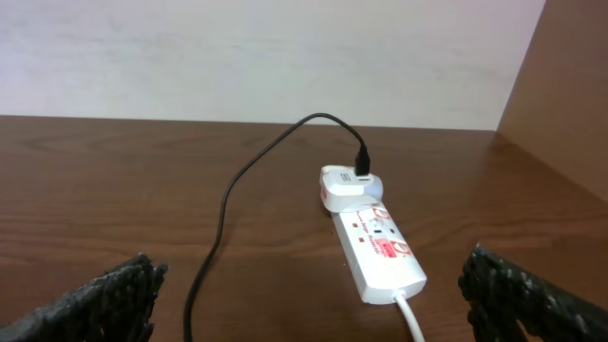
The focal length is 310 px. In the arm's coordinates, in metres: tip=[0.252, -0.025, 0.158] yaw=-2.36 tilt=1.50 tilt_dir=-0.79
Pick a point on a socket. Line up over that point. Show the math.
Socket: pixel (380, 249)
Where the gripper would land: below the image
Error right in the image ≈ 0.086 m
Error up in the image ≈ 0.158 m
Image right, in the arm's axes = (cos(yaw), sin(yaw)) = (cos(-2.36), sin(-2.36)) = (-0.710, -0.704)
Image up, in the arm's axes = (-sin(yaw), cos(yaw)) = (0.704, -0.710)
Move = error right × image right + error up × image up = 0.086 × (-0.710, -0.704) + 0.158 × (0.704, -0.710) = (0.050, -0.173) m
New position = tip + move = (0.252, -0.025) + (0.050, -0.173) = (0.302, -0.198) m
Length of the move = √(0.050² + (-0.173)²) = 0.180 m
Lined up already (within 0.02 m)? 0.180 ≥ 0.02, so no
